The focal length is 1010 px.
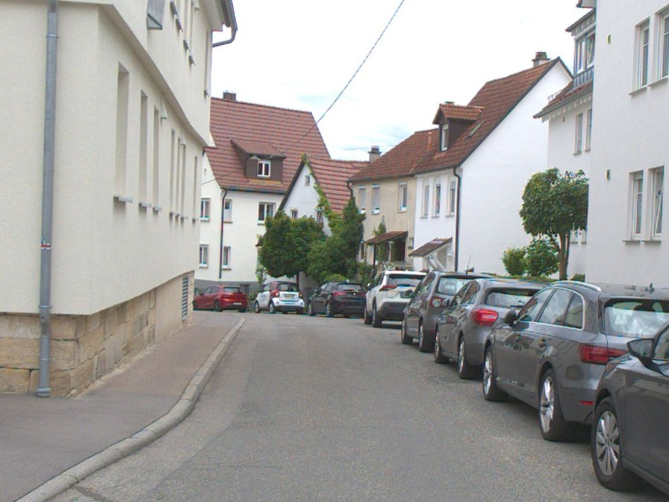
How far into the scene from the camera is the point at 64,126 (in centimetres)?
1023

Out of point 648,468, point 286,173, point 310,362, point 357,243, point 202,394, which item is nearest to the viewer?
point 648,468

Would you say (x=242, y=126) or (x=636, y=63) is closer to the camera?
(x=636, y=63)

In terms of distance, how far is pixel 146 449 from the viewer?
842 centimetres

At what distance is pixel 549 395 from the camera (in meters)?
9.49

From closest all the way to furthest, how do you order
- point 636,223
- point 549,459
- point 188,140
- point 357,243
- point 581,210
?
point 549,459 → point 636,223 → point 188,140 → point 581,210 → point 357,243

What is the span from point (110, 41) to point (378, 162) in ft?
139

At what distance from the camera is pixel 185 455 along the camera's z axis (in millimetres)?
8258

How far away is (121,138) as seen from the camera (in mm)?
12255

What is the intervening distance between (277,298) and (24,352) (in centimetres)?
3867

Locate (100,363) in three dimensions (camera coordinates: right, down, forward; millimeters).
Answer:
(-2679, 1225, 11646)

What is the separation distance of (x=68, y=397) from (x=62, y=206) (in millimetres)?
1862

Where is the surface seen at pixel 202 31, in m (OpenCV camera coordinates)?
(-2.89, -4.57, 22.25)

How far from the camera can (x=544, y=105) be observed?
41081 mm

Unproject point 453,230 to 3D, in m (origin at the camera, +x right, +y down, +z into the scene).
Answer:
(4.85, -0.79, 41.11)

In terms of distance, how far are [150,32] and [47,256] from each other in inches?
150

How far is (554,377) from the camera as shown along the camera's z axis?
9.22 metres

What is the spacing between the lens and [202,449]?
28.3 ft

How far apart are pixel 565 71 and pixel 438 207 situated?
7588 millimetres

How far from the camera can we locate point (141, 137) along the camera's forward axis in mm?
13458

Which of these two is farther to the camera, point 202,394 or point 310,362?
point 310,362

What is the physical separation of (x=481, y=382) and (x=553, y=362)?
4.60 meters
